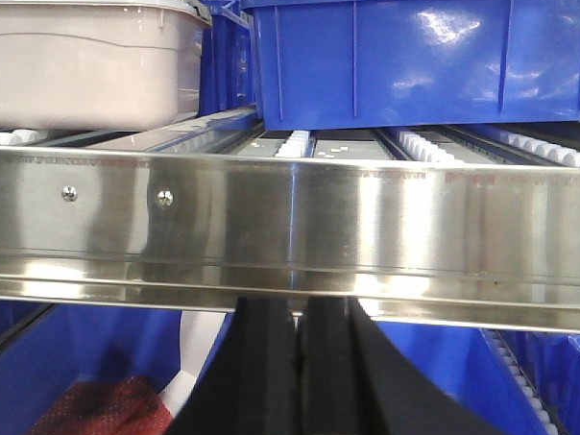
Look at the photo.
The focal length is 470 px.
### What's the extra depth of the blue crate at (418, 58) beyond the rail at (293, 217)?
Roughly 0.327 meters.

### Tell me if the bin at (86, 66) is nearer to the camera than 1 meter. (Y/N)
Y.

### How far into the scene is the spot at pixel (349, 169), counting from the camera?
Roughly 0.250 meters.

### What is the depth value of the spot at pixel (193, 24)?
Roughly 0.564 meters.

### Along the viewing direction, how far away is the spot at pixel (385, 168)?
Roughly 0.248 meters.

### Between the spot at pixel (192, 53) and the spot at pixel (265, 321), which is further from where the shot was taken?
The spot at pixel (192, 53).

### As seen in the photo, which lies farther from the camera: the spot at pixel (207, 93) or the spot at pixel (309, 411)?
The spot at pixel (207, 93).

